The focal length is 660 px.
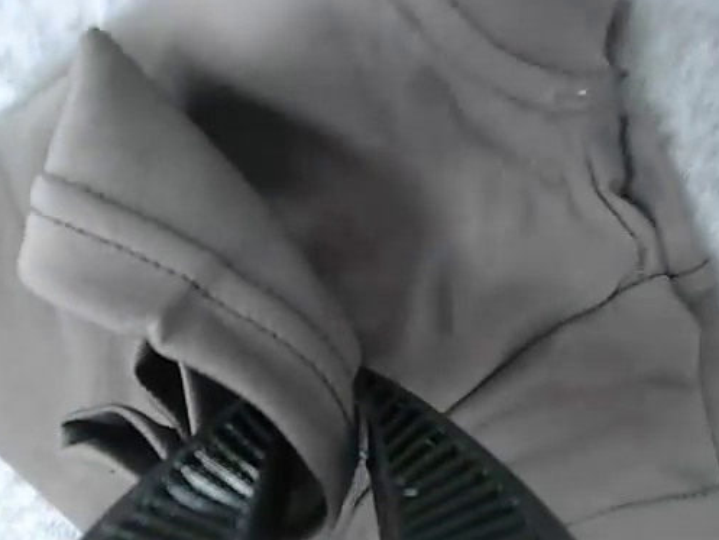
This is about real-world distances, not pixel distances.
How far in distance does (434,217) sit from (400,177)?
1.4cm

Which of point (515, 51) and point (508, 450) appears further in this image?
point (508, 450)

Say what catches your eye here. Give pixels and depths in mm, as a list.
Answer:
- brown shirt (522,228): 167 mm

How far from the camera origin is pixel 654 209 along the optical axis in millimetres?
169

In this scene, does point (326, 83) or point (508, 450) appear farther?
point (508, 450)

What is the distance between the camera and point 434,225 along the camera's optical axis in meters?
0.169

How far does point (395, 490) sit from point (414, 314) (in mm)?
85

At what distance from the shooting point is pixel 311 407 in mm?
113

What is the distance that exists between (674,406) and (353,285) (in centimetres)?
9.6

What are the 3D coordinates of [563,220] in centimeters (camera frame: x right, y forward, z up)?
(5.1, 16.5, 1.2)

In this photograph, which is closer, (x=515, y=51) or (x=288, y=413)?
(x=288, y=413)

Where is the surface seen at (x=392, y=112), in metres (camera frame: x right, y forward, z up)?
(0.008, 0.160, 0.038)

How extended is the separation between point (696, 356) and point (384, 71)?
0.114 m

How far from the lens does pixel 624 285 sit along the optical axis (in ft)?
0.561

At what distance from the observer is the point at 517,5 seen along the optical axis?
0.491 ft

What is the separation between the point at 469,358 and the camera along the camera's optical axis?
179 mm

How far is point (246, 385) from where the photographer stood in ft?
0.349

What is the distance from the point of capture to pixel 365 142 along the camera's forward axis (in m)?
0.162
